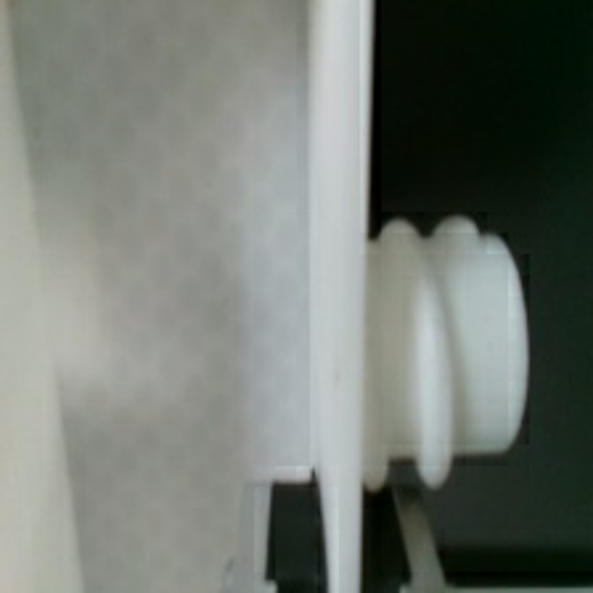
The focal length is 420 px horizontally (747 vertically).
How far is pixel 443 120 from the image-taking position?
3.88 inches

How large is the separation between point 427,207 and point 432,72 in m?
0.018

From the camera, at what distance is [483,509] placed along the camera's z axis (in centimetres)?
11.8

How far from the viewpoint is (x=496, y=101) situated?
99 mm

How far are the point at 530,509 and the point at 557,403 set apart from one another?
19 mm

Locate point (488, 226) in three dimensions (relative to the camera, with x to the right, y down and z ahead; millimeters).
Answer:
(46, -9, 103)

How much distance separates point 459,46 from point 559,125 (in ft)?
0.091

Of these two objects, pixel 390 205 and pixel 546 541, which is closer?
pixel 390 205

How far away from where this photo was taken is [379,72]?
96 mm

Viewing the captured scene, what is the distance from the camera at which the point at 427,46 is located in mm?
96

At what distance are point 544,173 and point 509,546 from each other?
0.061 m

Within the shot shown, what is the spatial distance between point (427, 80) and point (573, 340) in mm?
57

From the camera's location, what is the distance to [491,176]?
0.102 m

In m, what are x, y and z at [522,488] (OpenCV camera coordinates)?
(0.062, 0.031, 0.118)

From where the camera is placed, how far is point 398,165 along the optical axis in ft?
0.327

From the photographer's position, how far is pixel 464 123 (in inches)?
3.89

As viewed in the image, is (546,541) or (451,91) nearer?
(451,91)

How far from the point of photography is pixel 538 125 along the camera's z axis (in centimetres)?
10.0

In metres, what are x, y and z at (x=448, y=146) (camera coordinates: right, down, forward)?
(0.035, -0.019, 0.100)

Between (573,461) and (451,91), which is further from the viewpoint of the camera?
(573,461)
